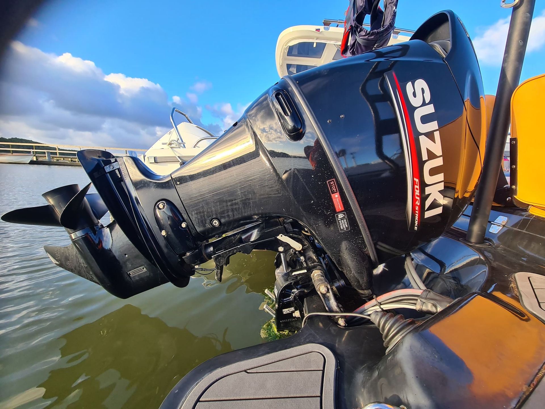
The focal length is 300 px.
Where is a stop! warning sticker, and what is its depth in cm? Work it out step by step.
Position in the image: (335, 195)
Edge pixels: (330, 179), (340, 211)
Size in the image = sqrt((340 - 330)^2 + (211 - 179)^2) = 34 px
Actual size: about 8.3 cm
Depth = focal length * actual size / size in the image = 300 * 8.3 / 34 = 73.2 cm
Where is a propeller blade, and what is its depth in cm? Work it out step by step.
Position in the image: (78, 212)
Edge pixels: (72, 229), (89, 183)
Size in the image = sqrt((89 - 72)^2 + (229 - 183)^2) = 49 px
Actual size: about 14.1 cm
Depth = focal length * actual size / size in the image = 300 * 14.1 / 49 = 86.3 cm
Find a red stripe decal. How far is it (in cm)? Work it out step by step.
Position in the image: (412, 158)
Edge pixels: (393, 72), (417, 229)
Size in the image = sqrt((417 - 393)^2 + (229 - 72)^2) = 159 px
Actual size: about 38.3 cm
Depth = focal length * actual size / size in the image = 300 * 38.3 / 159 = 72.3 cm
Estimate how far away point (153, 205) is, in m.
0.835
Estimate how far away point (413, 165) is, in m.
0.710
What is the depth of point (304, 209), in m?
0.767
